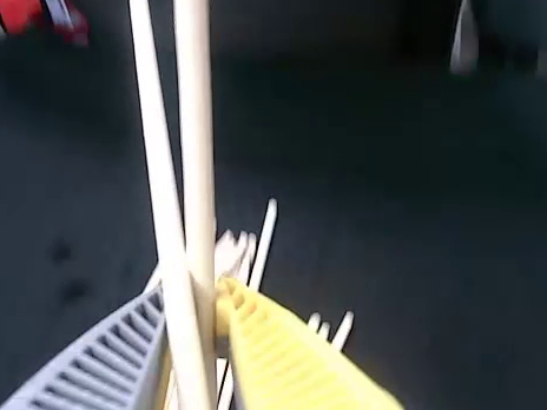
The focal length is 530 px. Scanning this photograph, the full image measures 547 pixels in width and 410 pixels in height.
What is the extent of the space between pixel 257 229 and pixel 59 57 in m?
0.266

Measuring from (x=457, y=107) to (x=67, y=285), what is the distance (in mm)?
292

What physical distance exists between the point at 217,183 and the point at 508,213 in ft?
0.594

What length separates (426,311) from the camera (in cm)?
30.0

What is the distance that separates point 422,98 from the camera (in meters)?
0.405

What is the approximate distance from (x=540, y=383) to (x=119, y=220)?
252 millimetres

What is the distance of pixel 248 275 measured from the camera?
1.038 ft

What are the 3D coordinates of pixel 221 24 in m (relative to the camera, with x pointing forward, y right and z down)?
(0.441, -0.043, -0.150)

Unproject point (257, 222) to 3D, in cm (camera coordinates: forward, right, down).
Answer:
(34.1, -1.0, 1.1)

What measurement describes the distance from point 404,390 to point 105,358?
21.3 cm

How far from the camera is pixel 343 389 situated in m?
0.092

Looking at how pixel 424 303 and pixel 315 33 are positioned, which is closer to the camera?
pixel 424 303

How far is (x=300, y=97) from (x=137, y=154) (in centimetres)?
13.1

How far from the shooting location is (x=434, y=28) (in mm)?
464

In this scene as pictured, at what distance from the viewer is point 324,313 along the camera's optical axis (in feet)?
0.986

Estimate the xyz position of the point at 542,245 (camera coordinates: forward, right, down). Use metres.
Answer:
(0.325, 0.153, 0.023)

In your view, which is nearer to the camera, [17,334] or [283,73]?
[17,334]

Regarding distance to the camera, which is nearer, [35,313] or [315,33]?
[35,313]

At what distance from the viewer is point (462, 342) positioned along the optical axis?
290mm

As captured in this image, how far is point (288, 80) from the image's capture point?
16.75 inches

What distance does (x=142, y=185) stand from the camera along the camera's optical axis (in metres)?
0.364
